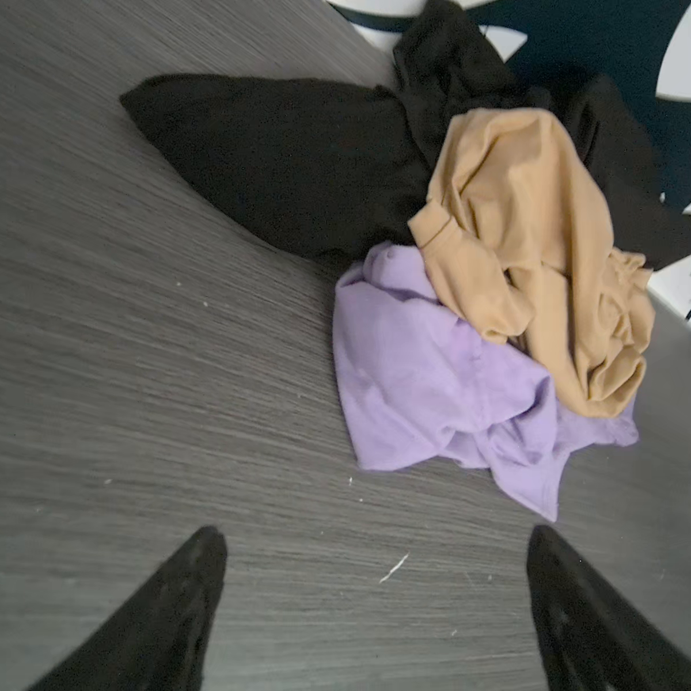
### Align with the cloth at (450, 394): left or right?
Right.

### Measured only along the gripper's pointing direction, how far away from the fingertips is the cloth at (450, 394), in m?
0.122 meters.

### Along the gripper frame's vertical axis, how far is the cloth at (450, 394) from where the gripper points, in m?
Down 0.043 meters.

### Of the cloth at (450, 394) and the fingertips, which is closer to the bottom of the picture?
The fingertips.

